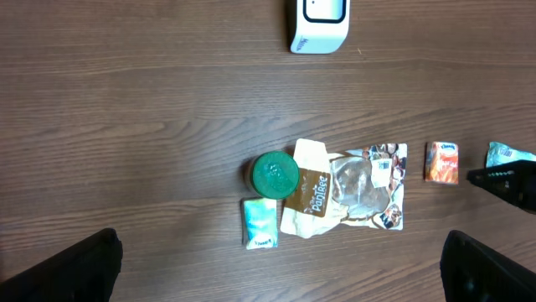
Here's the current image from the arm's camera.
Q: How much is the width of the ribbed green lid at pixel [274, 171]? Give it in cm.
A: 6
